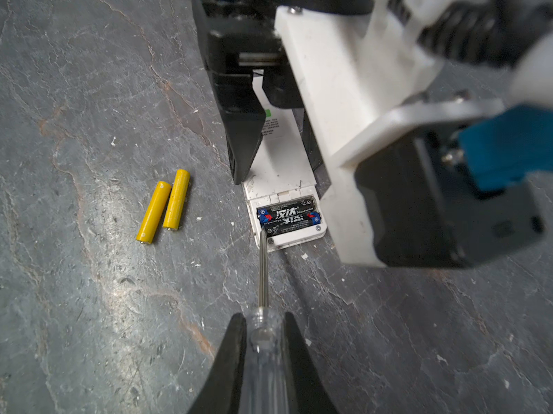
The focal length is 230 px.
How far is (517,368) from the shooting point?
0.180 m

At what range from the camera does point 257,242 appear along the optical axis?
6.78 inches

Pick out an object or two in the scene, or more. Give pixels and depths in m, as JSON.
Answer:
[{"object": "screwdriver", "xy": [262, 333], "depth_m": 0.082}]

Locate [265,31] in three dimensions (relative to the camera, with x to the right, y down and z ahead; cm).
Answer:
(-0.4, -6.2, 8.5)

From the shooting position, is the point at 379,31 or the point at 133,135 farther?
the point at 133,135

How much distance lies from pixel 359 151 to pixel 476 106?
29mm

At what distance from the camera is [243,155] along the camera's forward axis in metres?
0.133

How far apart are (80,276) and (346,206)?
177mm

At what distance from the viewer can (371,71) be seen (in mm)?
78

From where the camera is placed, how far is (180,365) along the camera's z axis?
0.480ft

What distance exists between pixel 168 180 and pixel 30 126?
0.396 feet

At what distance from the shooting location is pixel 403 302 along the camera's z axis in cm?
18.0

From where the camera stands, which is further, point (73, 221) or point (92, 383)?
point (73, 221)

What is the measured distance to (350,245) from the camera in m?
0.081

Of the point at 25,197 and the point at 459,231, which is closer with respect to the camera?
the point at 459,231

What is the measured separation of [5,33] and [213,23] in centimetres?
26.6

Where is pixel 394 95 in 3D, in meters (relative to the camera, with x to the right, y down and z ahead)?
(0.035, -0.032, 0.071)

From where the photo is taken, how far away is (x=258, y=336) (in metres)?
0.080
